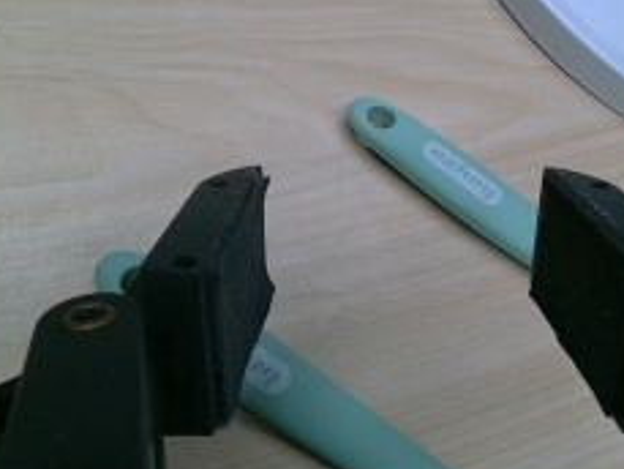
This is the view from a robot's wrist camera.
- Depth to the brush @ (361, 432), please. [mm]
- 123 mm
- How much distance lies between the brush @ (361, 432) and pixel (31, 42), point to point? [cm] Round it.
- 12 cm
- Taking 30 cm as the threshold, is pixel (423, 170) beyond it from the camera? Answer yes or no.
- No
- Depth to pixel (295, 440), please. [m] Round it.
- 0.12 m
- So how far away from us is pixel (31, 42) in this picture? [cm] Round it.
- 15 cm
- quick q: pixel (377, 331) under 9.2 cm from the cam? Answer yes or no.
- No
